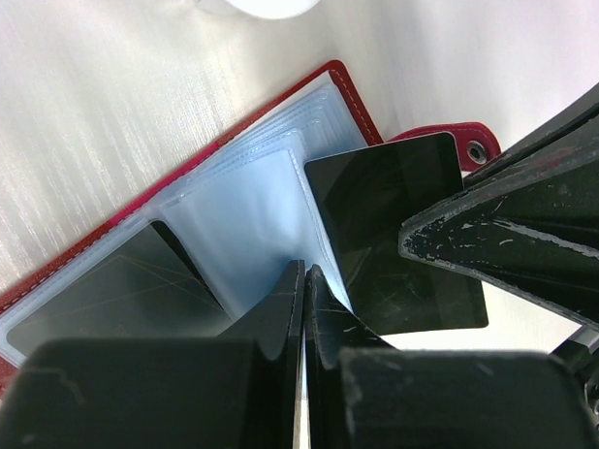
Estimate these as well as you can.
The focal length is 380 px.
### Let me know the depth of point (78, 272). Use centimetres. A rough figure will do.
Maybe 12 cm.

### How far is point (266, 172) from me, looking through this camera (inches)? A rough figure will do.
Looks like 5 in.

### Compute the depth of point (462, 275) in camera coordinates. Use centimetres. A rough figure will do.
The depth is 14 cm.

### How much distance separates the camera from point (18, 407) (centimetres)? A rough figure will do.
I'd say 3 cm.

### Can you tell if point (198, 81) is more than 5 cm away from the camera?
Yes

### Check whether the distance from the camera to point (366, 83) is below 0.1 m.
No

